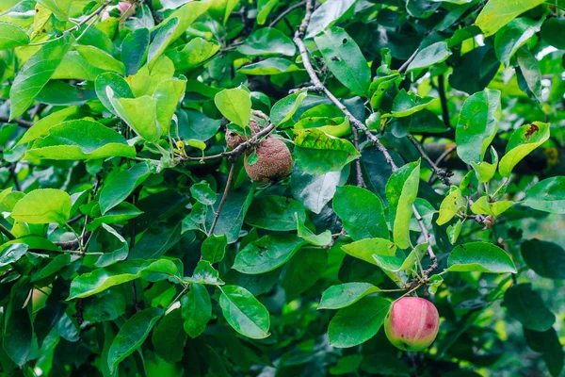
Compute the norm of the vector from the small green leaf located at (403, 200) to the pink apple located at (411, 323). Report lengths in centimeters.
My estimate is 11.2 centimeters.
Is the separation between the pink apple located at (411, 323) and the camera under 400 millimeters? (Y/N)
N.
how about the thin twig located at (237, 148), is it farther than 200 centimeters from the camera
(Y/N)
N.
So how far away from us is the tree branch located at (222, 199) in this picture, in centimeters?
It's 87.7 centimeters away.
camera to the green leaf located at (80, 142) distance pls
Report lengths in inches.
33.3 inches, roughly.
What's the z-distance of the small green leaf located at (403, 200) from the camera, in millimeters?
The depth is 765 millimeters.
